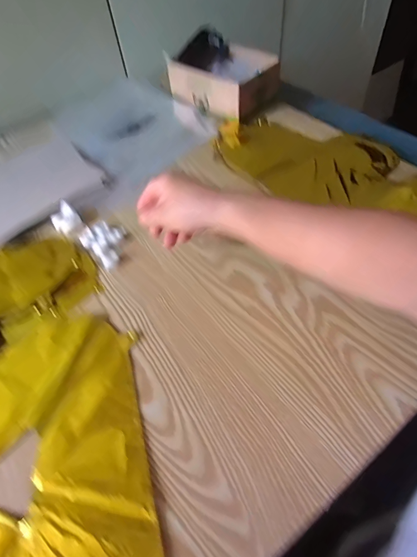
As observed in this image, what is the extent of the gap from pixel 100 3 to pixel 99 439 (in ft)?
2.586

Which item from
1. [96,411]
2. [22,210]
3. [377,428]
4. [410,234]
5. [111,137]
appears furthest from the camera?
[111,137]

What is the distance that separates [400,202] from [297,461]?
1.267 feet

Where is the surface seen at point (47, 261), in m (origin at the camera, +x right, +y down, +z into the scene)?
(-0.219, -0.023, 0.468)

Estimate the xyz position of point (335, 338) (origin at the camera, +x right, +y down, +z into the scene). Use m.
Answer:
(0.135, 0.064, 0.365)

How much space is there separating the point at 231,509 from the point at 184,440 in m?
0.067

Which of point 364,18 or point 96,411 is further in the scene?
point 364,18

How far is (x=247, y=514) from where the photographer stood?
0.278m

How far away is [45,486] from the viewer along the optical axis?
302 millimetres

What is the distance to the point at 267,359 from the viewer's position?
0.360 m

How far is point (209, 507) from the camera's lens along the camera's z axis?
0.934 feet

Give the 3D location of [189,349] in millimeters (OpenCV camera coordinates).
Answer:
(-21, 77, 375)

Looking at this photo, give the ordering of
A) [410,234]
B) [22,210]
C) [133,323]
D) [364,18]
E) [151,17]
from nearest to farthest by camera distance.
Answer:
[410,234], [133,323], [22,210], [151,17], [364,18]

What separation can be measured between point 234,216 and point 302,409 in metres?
0.194

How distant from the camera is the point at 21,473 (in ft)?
1.019

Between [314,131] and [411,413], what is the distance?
50.7 cm

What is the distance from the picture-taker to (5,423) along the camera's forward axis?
341 mm

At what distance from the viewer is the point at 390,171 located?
546 mm

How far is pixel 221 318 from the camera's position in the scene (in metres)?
0.395

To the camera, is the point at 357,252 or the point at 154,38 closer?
the point at 357,252

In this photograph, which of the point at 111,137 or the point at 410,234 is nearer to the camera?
the point at 410,234

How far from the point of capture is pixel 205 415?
0.330 metres

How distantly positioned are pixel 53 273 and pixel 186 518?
0.327m
